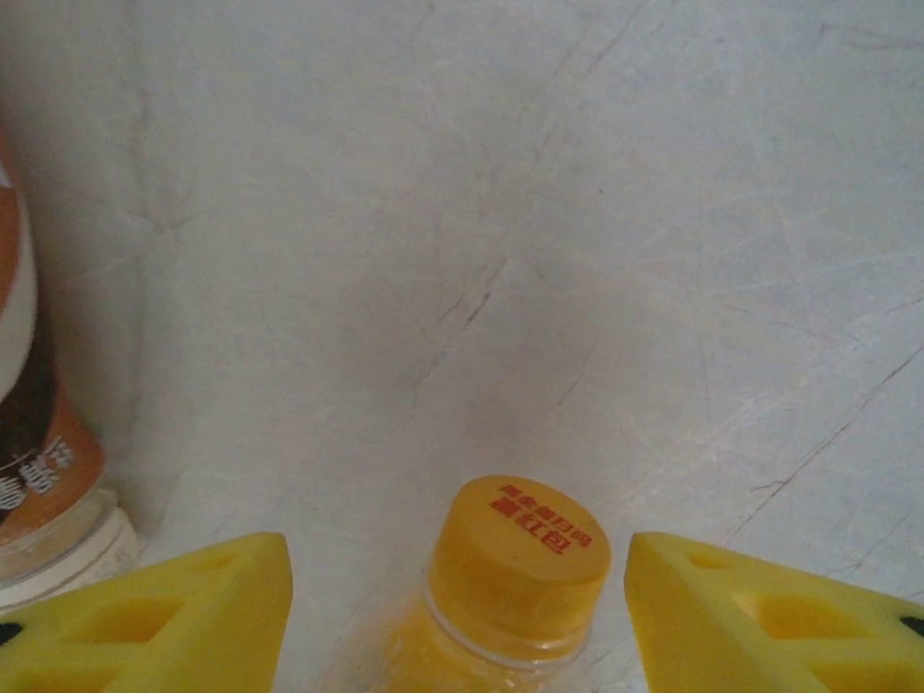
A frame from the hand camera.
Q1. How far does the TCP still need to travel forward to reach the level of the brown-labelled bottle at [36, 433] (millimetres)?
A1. 26 mm.

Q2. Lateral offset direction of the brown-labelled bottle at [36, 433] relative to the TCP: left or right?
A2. Left.

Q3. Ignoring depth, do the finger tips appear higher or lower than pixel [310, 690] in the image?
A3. Higher.

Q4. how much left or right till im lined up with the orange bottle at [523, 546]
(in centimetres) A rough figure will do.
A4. Right: 1 cm.

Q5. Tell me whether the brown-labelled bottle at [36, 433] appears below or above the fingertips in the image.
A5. Above.

